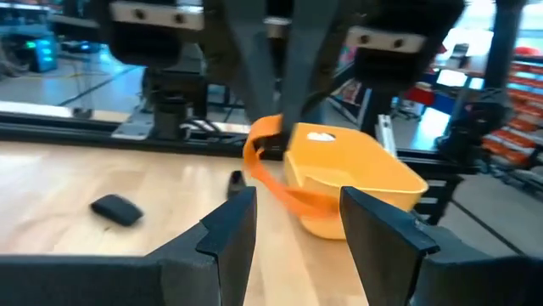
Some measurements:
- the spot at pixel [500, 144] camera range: 281.3 centimeters.
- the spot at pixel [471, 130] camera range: 55.5 centimeters.
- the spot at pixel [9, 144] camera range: 39.4 centimeters.
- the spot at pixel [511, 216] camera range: 210.2 centimeters.
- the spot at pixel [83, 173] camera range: 35.9 centimeters.
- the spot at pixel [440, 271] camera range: 5.2 centimeters.
